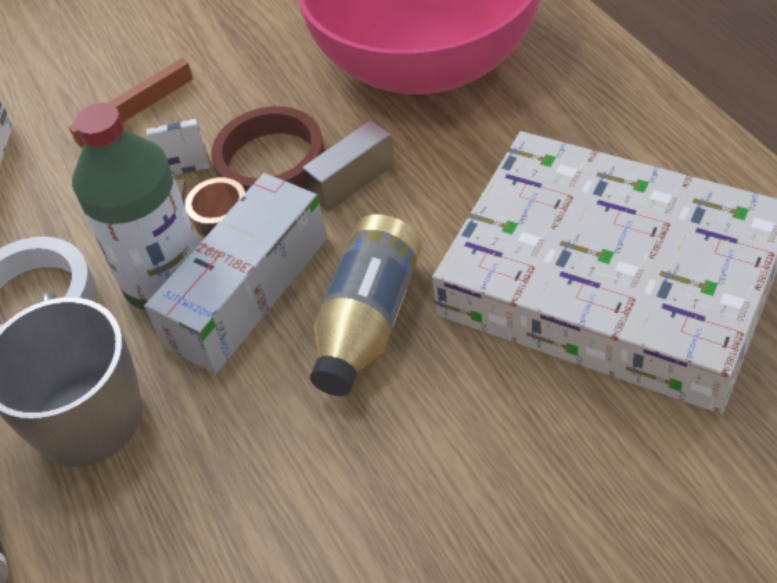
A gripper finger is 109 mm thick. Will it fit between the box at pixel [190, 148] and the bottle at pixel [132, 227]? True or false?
False.
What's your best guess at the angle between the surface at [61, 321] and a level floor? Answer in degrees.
Around 87 deg.
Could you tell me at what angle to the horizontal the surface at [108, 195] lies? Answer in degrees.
Around 58 deg.
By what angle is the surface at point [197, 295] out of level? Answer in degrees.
Around 0 deg.
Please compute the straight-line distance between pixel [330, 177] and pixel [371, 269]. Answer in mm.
Around 118 mm.
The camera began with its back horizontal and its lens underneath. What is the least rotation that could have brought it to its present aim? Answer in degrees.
Around 38 deg.
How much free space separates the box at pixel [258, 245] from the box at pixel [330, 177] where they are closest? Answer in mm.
Around 23 mm.
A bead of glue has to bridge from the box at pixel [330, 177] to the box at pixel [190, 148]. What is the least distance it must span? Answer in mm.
Around 98 mm.
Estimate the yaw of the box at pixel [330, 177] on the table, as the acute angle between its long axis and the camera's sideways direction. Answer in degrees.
Around 41 deg.
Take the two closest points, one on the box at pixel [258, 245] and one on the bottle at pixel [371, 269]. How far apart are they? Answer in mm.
Around 32 mm.
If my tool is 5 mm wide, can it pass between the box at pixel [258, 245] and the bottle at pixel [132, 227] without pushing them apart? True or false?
True.
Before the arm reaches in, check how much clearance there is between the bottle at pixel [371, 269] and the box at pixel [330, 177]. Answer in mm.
Around 54 mm.
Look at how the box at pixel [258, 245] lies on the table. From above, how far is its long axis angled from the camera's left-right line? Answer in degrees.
Around 58 deg.
